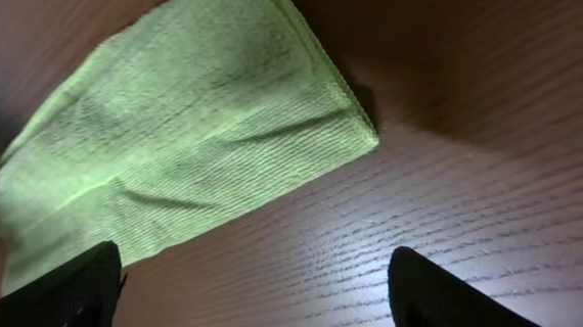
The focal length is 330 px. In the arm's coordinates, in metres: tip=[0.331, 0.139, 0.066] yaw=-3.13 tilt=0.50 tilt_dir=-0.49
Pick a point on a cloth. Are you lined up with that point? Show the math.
Cloth: at (205, 114)
Where the gripper would land: (321, 192)
Error right in the picture ≈ -0.054 m
Error up in the picture ≈ 0.038 m
Picture right, in the arm's axes = (cos(yaw), sin(yaw)) = (cos(-3.13), sin(-3.13)) = (-1.000, -0.012)
Picture up, in the arm's axes = (-sin(yaw), cos(yaw)) = (0.012, -1.000)
Move = error right × picture right + error up × picture up = -0.054 × (-1.000, -0.012) + 0.038 × (0.012, -1.000) = (0.054, -0.037) m
Goal = tip + move = (0.331, 0.139) + (0.054, -0.037) = (0.385, 0.102) m
Length of the move = √(0.054² + (-0.037)²) = 0.065 m
Lined up (within 0.02 m)? 0.065 ≥ 0.02, so no
